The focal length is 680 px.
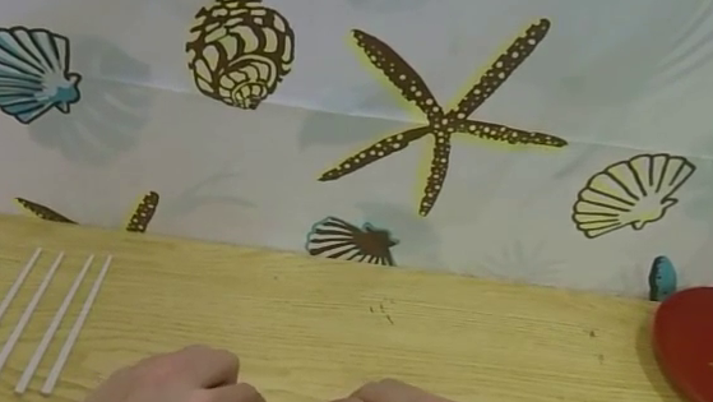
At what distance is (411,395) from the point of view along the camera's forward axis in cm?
39.6

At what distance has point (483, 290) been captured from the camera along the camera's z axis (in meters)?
0.69

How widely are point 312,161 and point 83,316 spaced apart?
25.1 cm

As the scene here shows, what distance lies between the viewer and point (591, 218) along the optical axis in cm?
65.8

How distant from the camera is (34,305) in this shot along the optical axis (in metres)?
0.56

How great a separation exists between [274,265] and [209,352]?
0.28 meters

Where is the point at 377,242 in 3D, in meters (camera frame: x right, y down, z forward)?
(0.018, 0.046, 0.672)

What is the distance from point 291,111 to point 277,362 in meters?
0.23

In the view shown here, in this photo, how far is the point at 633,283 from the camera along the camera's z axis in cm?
71.9

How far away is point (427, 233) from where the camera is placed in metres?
0.67

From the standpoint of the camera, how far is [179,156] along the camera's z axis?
1.953 feet

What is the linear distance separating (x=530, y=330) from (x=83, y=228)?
446 millimetres

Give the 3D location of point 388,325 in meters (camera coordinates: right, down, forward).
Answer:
(0.028, 0.128, 0.628)

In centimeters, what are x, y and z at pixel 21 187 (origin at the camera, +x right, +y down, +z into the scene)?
(-32.0, -1.5, 61.6)

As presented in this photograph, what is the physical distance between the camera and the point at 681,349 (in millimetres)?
681

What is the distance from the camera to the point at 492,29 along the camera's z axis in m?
0.52
